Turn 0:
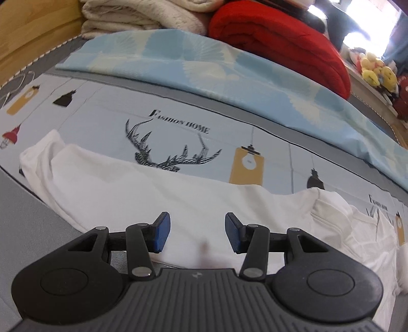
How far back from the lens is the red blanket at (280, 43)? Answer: The depth is 45.4 cm.
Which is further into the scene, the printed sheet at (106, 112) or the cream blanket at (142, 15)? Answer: Looks like the cream blanket.
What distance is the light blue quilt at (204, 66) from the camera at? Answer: 46.8 cm or so.
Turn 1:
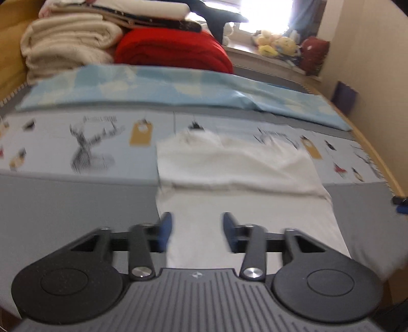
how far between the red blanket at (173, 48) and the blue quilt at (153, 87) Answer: I'd say 20.7 cm.
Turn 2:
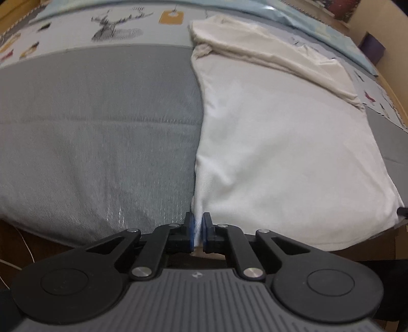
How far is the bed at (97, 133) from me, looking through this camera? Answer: About 20.2 cm from the camera.
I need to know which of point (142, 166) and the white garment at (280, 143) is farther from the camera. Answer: The white garment at (280, 143) is farther.
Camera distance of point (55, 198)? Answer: Roughly 15.7 cm.
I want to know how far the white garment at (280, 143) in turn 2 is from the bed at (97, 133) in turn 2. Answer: roughly 23.6 cm
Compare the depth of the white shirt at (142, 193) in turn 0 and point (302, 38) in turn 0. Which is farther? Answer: Point (302, 38) in turn 0 is more distant.
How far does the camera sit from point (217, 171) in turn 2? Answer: 18.8 cm, roughly.
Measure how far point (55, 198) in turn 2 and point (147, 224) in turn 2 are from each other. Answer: About 10.7 cm apart.
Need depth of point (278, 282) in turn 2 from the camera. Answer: Roughly 5.3 cm from the viewpoint.
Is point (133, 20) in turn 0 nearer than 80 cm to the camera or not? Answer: Yes.
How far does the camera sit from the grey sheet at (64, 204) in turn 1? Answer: 32.5 cm.
